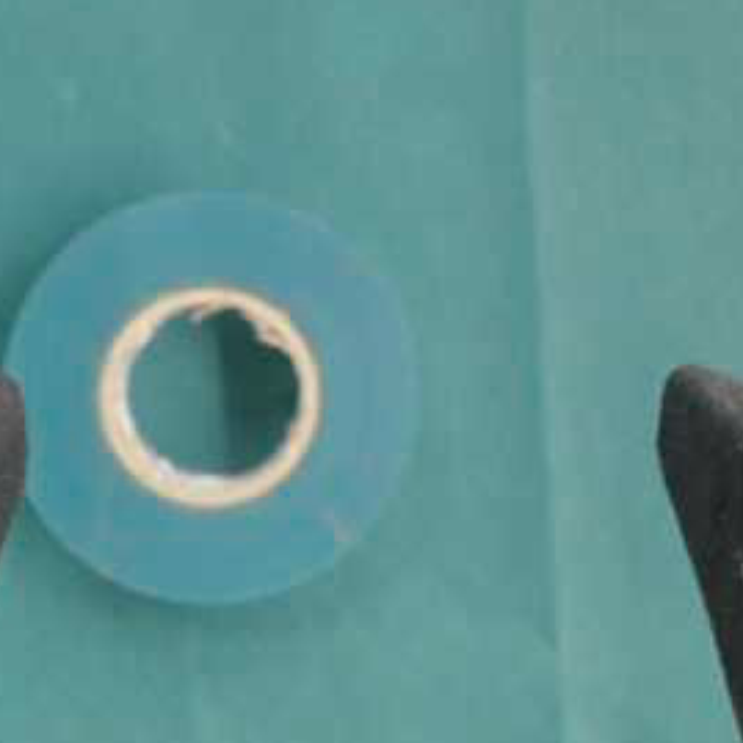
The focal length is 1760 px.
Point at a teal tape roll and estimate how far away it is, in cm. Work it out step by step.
Pixel: (189, 537)
Endpoints: (184, 194), (247, 598)
Size in pixels = √((247 − 184)² + (598 − 194)²) = 409 px
Real size ≈ 7.2 cm
Depth = focal length × real size / size in pixels = 1760 × 7.2 / 409 = 31.0 cm
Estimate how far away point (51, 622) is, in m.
0.33
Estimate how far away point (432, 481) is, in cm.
32.6
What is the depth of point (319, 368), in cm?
30.9
